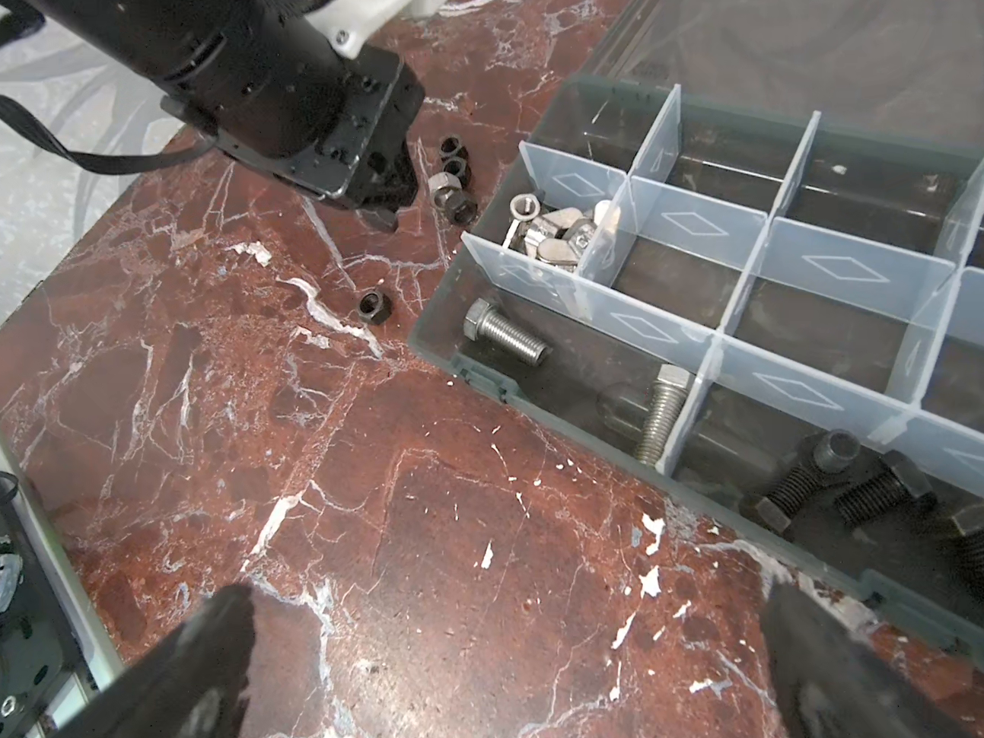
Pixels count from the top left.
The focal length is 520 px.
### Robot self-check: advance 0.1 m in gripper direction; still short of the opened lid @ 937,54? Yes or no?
Yes

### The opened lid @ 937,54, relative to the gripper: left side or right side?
Right

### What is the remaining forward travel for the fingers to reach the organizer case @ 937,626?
~1.9 in

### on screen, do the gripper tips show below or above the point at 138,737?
Above

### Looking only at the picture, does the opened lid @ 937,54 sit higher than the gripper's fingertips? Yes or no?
Yes

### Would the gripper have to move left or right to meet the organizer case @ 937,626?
Right

